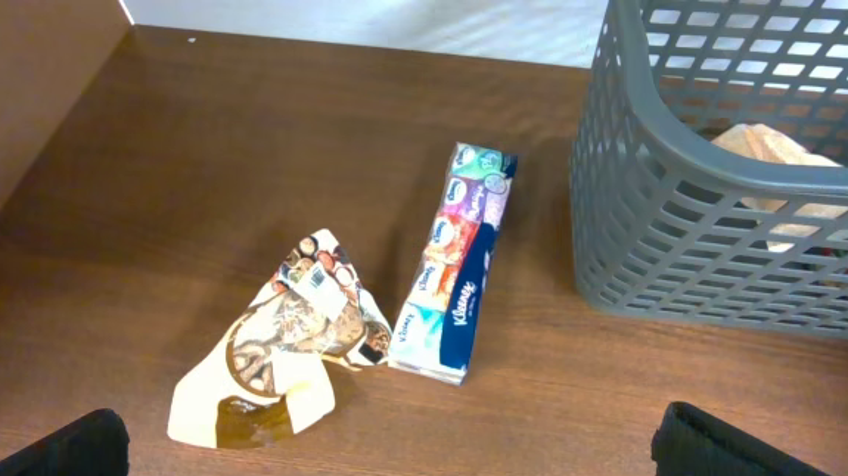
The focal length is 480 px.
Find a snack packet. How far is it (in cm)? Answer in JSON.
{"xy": [252, 395], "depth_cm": 42.3}
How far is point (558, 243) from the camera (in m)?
0.551
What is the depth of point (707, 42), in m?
0.454
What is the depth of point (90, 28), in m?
0.671
